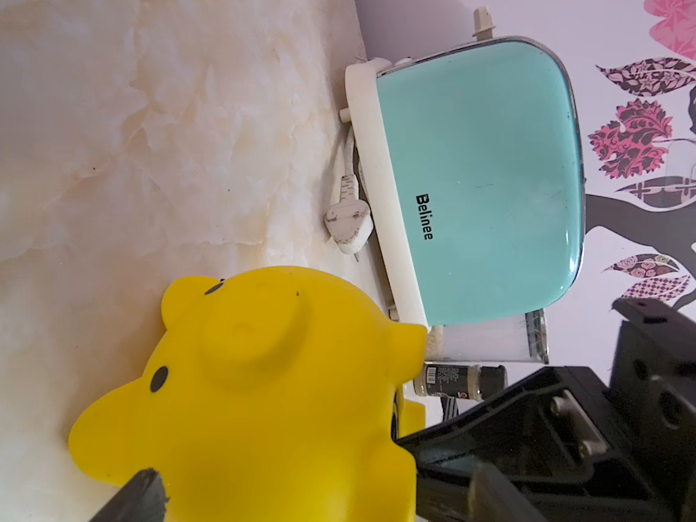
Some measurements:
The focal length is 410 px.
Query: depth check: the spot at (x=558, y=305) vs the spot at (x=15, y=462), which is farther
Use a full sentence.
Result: Between the spot at (x=558, y=305) and the spot at (x=15, y=462), the more distant from the lens is the spot at (x=558, y=305).
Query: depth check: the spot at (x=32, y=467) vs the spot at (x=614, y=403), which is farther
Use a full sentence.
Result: Between the spot at (x=32, y=467) and the spot at (x=614, y=403), the more distant from the lens is the spot at (x=614, y=403).
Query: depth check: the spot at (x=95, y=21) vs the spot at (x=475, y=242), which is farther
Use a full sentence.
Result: Between the spot at (x=95, y=21) and the spot at (x=475, y=242), the more distant from the lens is the spot at (x=475, y=242).
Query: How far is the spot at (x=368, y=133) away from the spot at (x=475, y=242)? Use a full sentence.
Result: The distance from the spot at (x=368, y=133) to the spot at (x=475, y=242) is 144 millimetres.
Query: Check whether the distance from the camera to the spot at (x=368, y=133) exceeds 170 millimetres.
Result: yes
